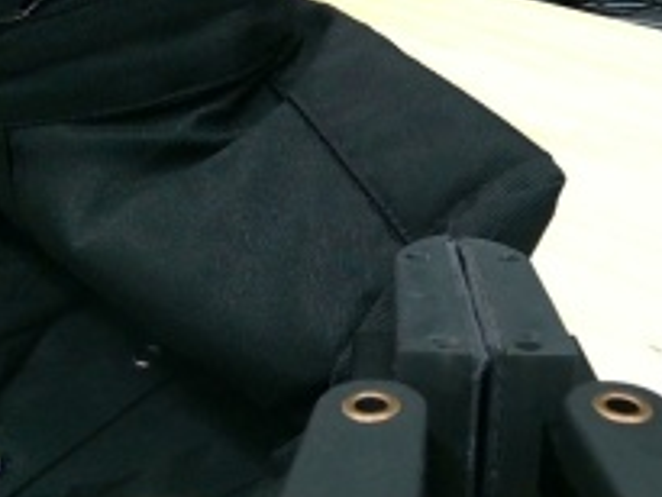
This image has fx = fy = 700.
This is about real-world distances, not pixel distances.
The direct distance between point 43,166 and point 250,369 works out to 8cm.
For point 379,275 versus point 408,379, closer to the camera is point 408,379.
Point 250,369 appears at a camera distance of 19cm.
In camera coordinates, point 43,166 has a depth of 20cm.
